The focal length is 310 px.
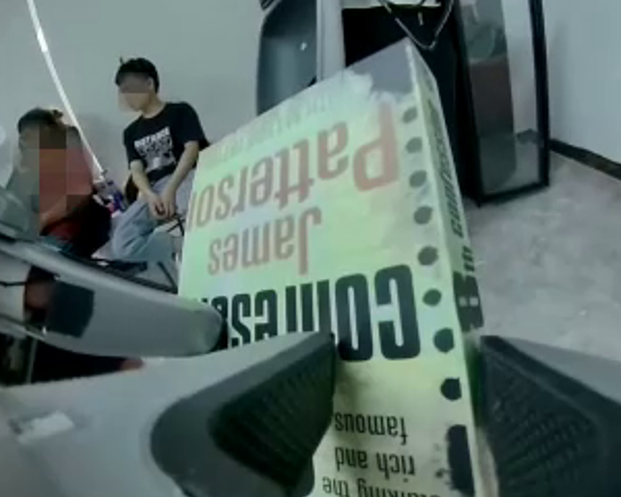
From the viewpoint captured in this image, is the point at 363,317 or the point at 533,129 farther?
the point at 533,129

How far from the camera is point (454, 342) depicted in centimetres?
8.9

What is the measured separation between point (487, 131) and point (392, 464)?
128.5 cm

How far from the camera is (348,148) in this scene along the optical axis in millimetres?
117

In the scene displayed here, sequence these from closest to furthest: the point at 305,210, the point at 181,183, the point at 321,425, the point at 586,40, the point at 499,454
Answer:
1. the point at 499,454
2. the point at 321,425
3. the point at 305,210
4. the point at 586,40
5. the point at 181,183

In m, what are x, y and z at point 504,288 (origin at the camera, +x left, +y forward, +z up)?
(-0.608, 0.901, -0.154)

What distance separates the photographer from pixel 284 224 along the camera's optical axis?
0.13 meters

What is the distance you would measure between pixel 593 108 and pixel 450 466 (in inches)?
63.41

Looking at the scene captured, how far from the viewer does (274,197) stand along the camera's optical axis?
0.452 ft

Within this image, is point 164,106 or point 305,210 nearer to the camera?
point 305,210

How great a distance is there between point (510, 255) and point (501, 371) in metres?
1.12

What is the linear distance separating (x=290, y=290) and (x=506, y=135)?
51.58 inches

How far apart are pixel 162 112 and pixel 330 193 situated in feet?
5.75

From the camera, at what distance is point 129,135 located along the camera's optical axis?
159.4 cm

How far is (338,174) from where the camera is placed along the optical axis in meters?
0.12

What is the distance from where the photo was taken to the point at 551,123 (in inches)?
48.83

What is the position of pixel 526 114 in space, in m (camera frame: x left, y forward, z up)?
(-0.862, 0.994, 0.527)

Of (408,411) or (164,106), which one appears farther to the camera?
(164,106)

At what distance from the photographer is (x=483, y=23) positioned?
0.83 meters

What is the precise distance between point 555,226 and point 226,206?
4.148ft

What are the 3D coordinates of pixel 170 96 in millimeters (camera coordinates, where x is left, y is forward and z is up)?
(930, 1874, 907)

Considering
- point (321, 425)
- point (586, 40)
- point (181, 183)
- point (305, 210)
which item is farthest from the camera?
point (181, 183)

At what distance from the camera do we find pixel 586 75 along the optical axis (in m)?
0.89
